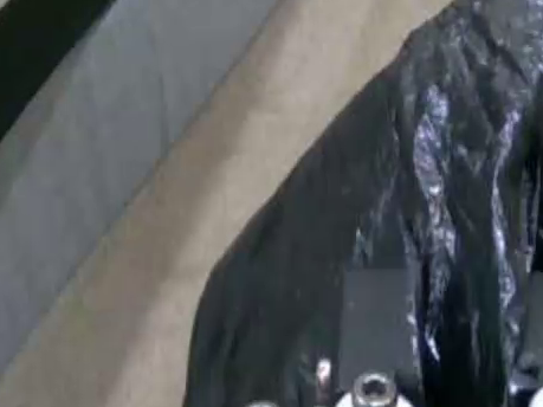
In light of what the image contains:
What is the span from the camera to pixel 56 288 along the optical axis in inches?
24.40

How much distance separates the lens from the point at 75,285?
2.097 ft

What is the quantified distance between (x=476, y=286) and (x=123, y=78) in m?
0.56

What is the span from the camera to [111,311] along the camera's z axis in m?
0.61

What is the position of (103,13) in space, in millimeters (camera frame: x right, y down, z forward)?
(-150, -130, 582)

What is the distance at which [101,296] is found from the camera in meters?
0.63

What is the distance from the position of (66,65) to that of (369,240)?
1.578ft

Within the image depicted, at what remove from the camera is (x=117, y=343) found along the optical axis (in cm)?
59.2

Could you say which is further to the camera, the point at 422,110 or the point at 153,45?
the point at 153,45

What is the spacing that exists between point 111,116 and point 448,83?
53.6 centimetres

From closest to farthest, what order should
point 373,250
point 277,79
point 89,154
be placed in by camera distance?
point 373,250 < point 89,154 < point 277,79

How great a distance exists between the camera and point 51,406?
0.56 meters

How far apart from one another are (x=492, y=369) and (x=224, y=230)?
1.871 feet

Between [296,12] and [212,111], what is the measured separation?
19.8cm

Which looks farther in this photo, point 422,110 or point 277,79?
point 277,79

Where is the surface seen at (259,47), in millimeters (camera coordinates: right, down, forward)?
(-11, -163, 842)

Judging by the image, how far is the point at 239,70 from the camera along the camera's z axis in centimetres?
81.8

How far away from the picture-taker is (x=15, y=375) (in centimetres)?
58.3

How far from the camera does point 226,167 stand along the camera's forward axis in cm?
71.4

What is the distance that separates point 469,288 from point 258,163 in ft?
2.01

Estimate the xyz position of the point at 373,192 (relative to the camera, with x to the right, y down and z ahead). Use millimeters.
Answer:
(24, -2, 132)

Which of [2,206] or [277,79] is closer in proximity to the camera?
[2,206]

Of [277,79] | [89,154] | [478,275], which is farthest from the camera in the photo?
[277,79]
